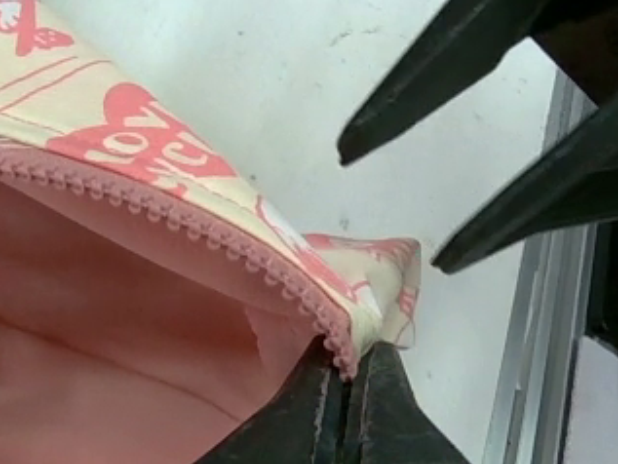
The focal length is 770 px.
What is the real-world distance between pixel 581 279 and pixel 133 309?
28.5cm

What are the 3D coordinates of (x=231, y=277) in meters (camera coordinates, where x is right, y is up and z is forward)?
(-0.013, -0.008, 0.133)

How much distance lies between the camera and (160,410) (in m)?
0.241

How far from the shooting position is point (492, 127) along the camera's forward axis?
43.5cm

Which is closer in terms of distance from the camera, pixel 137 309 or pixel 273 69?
pixel 137 309

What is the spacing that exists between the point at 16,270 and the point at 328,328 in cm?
14.0

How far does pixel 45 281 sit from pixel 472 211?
0.239m

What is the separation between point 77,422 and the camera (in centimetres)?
23.5

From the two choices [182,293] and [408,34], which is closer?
[182,293]

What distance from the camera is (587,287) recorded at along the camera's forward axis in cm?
42.6

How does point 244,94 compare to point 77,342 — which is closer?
point 77,342

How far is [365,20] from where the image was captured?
0.412 meters

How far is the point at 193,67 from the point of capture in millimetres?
347

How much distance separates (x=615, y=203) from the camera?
7.28 inches

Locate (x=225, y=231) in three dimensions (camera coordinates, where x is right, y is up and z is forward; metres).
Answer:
(-0.013, 0.000, 0.124)

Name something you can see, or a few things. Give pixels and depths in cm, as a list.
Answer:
- pink zipper strip [125,184]: 12.5 cm

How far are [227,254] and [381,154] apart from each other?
263 millimetres

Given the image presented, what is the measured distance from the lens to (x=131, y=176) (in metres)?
0.126
